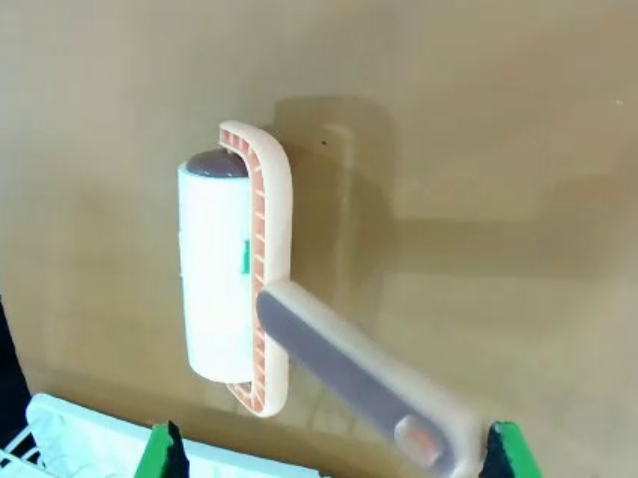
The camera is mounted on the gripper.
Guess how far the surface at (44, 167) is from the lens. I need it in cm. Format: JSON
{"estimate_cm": 31.9}

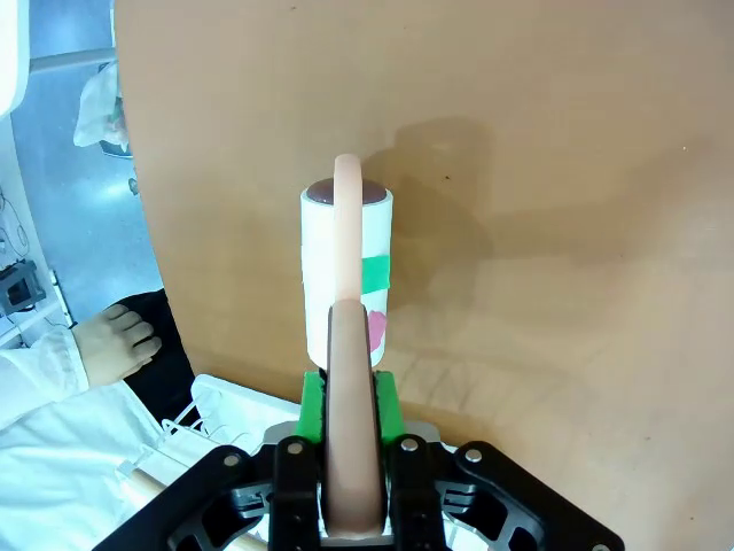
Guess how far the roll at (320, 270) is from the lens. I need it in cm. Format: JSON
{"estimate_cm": 17.3}

